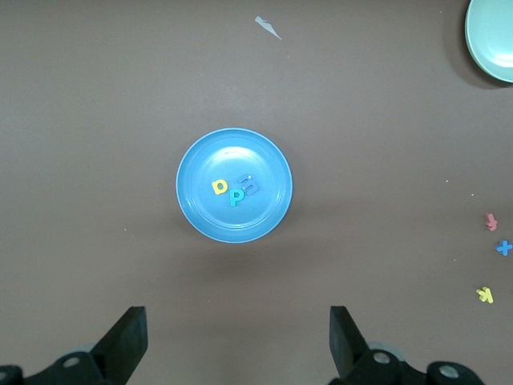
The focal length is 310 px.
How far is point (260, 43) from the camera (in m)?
0.52
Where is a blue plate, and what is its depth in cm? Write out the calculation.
Position in the image: (234, 176)
Edge pixels: (176, 185), (292, 185)
Apparent size = 292 - 176 = 116 px
Actual size ≈ 19.7 cm
Distance = focal length * actual size / apparent size = 310 * 19.7 / 116 = 52.6 cm
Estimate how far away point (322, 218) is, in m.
0.57
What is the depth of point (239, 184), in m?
0.55
